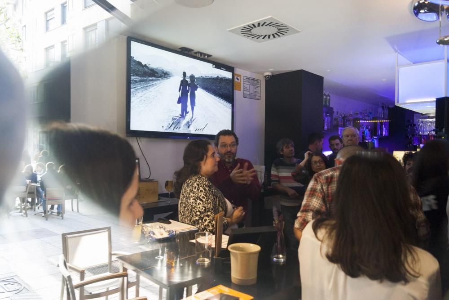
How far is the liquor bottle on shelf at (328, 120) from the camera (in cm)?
605.1
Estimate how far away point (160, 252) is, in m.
1.660
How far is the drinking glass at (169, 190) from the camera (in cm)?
298.8
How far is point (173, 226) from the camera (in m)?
1.838
